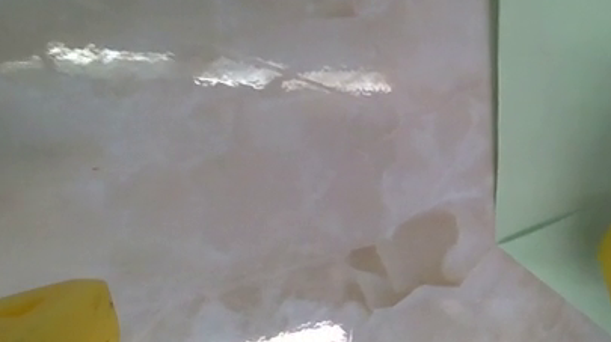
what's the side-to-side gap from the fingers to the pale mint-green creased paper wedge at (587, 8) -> Right: 6.9 cm.
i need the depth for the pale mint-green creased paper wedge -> 21.2 cm.
